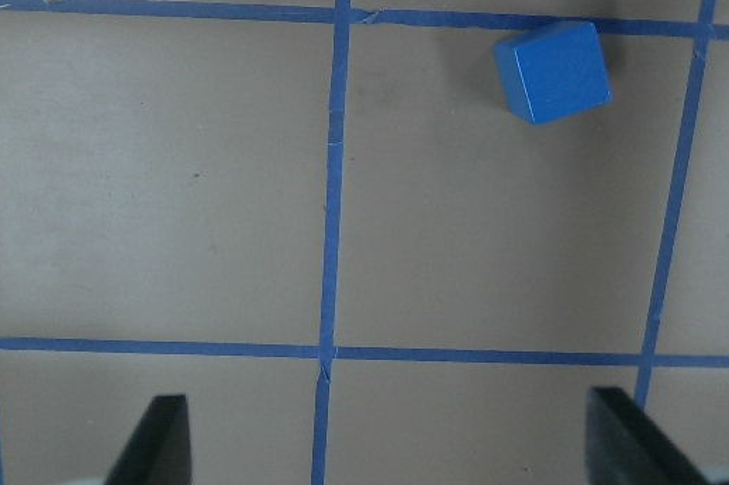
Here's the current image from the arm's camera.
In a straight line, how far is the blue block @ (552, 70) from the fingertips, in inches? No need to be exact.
11
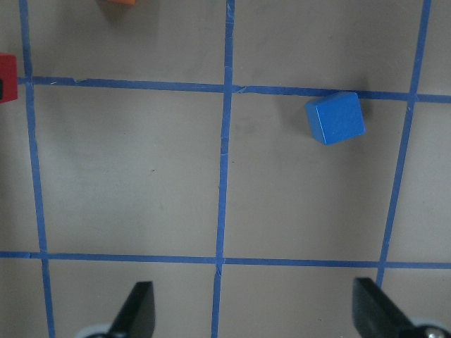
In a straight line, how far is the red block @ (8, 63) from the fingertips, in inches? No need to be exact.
14
